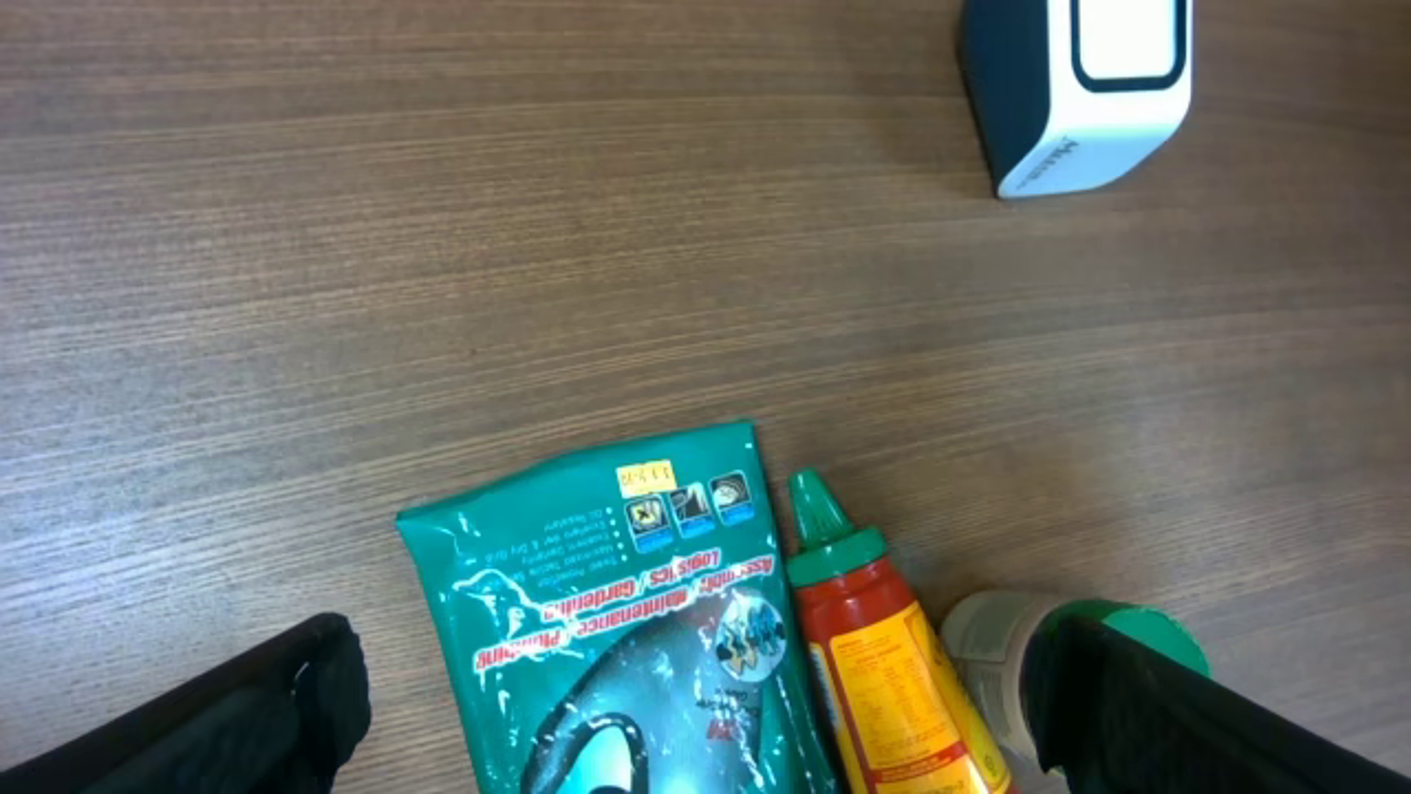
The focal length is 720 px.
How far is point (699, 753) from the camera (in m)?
0.265
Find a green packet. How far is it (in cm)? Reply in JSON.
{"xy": [600, 563], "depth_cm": 26.3}
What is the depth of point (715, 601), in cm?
27.3
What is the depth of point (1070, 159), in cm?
34.8
